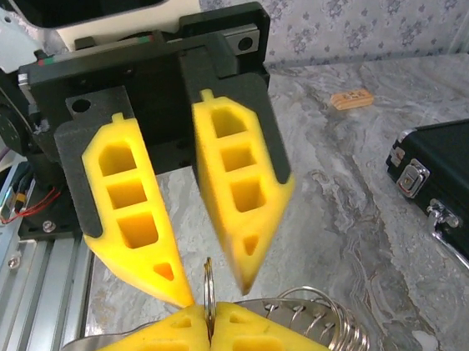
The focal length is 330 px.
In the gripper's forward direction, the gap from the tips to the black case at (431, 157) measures 0.256 meters.
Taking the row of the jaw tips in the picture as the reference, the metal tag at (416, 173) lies above it.
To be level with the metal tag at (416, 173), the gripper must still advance 0.258 meters.
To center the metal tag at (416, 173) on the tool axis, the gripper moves 0.227 meters to the right and 0.053 meters down.
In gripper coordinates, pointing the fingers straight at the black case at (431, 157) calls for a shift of 0.237 meters to the right and 0.033 meters down.
